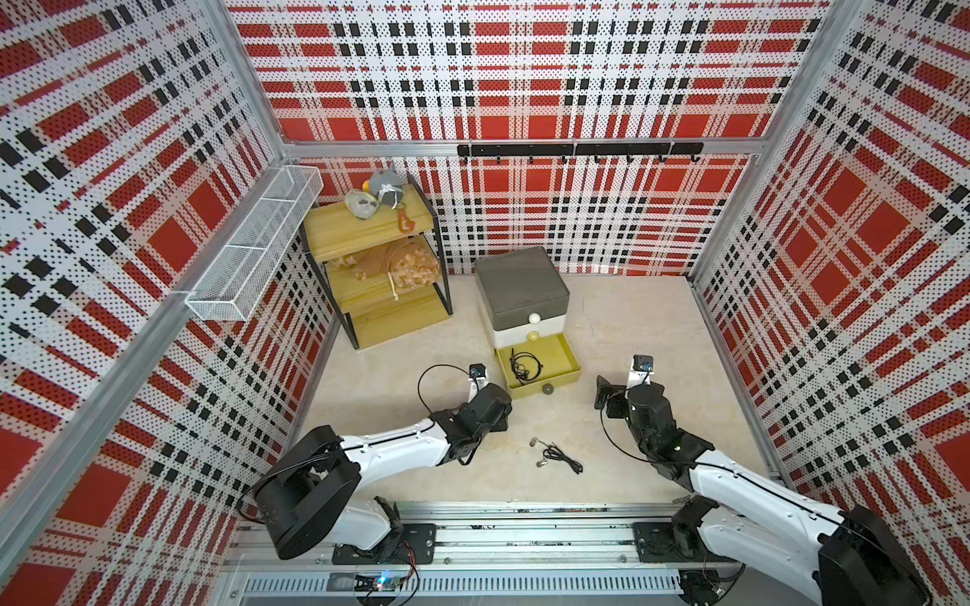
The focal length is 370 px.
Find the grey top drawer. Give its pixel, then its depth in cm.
(520, 286), 92.6 cm
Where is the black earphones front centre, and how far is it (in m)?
(552, 452), 0.867 m
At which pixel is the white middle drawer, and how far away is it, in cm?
(513, 333), 92.9 cm
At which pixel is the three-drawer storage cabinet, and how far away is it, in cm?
(525, 300), 89.4 cm
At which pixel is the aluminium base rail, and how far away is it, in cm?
(532, 550), 75.1 cm
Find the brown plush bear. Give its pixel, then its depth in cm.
(413, 262), 90.4 cm
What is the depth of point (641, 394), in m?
0.653
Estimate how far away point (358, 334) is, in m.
1.078
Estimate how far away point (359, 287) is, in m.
0.978
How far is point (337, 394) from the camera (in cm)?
97.9
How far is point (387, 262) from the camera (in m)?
0.910
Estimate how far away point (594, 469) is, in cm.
84.8
